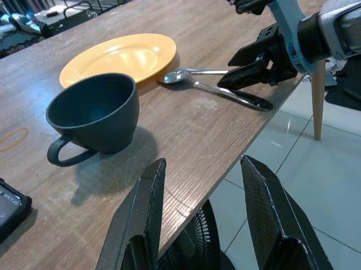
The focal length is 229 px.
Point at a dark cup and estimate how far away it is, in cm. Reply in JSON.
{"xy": [93, 115], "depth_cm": 27.5}
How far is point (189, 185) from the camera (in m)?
0.22
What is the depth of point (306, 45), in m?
0.23
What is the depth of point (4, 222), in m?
0.20
